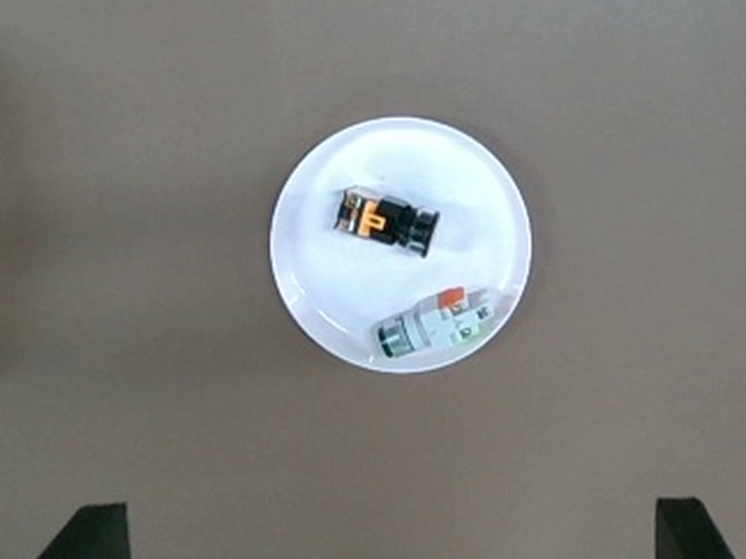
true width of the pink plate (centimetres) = 18.6
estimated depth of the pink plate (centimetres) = 65.0
